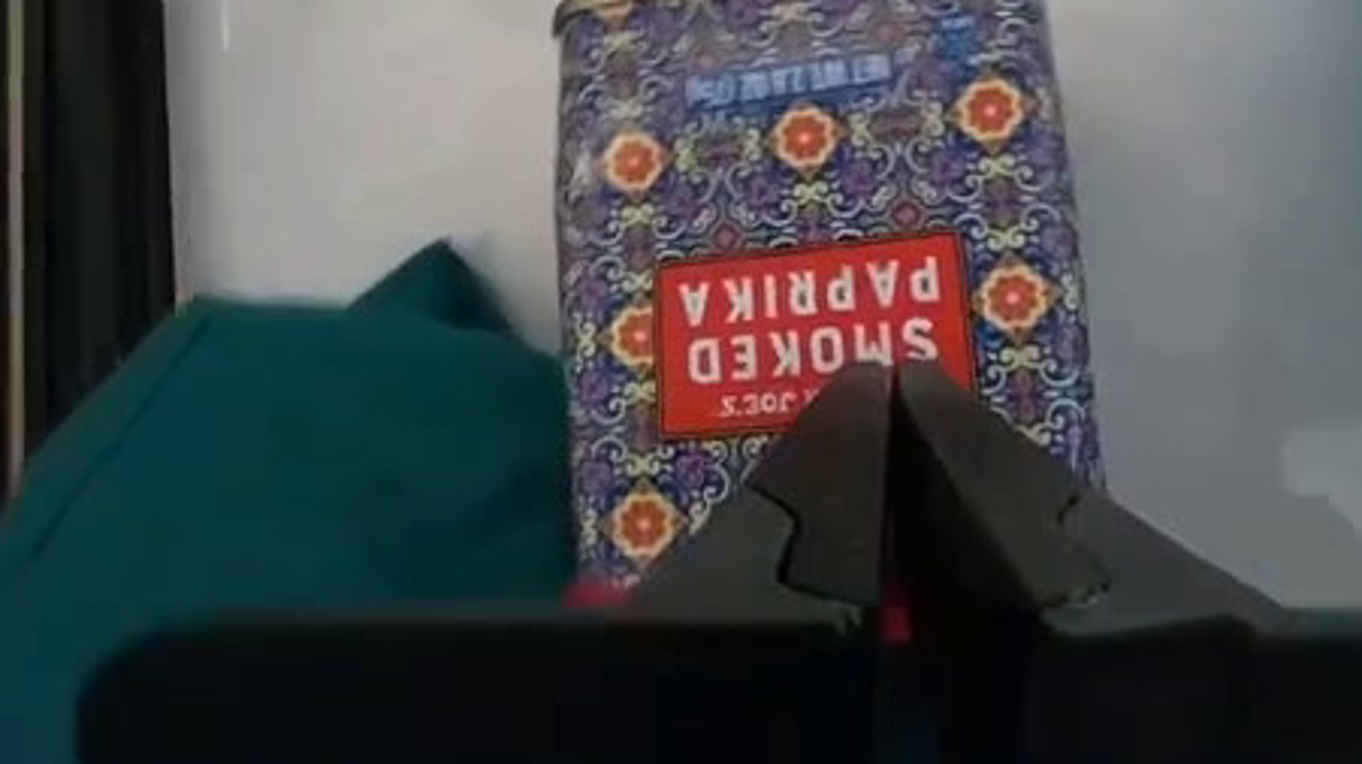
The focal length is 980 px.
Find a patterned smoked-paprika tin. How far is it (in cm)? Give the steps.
Location: (813, 185)
Edges: (563, 284), (1075, 214)
Span in pixels = √((1075 − 563)² + (284 − 214)²) = 517 px
Real span ≈ 6.0 cm
Distance = focal length × real span ÷ span in pixels = 980 × 6.0 ÷ 517 = 11.4 cm
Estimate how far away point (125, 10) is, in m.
0.227
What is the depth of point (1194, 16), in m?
0.153
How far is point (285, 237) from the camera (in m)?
0.209
